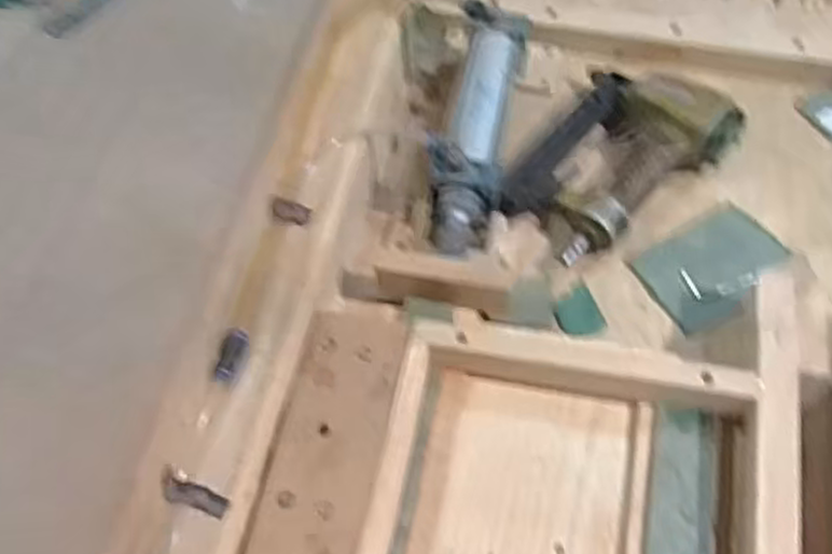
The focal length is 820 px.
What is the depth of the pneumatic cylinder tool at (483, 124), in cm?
78.1
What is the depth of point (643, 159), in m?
0.759
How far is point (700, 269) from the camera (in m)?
0.751
